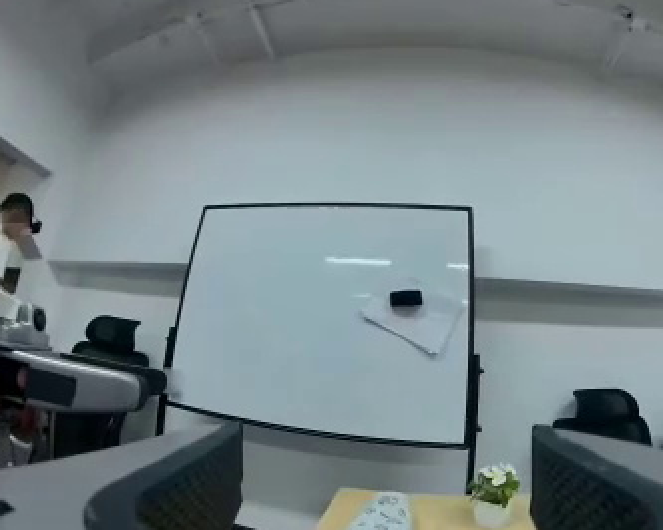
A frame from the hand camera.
What's the camera's distance to point (598, 194)? Answer in inches. Number only.
44.0
What's the camera's distance to point (488, 80)? Answer in inches. Number only.
58.6
What's the camera's distance to point (359, 6)? Answer in inches. Number only.
60.5
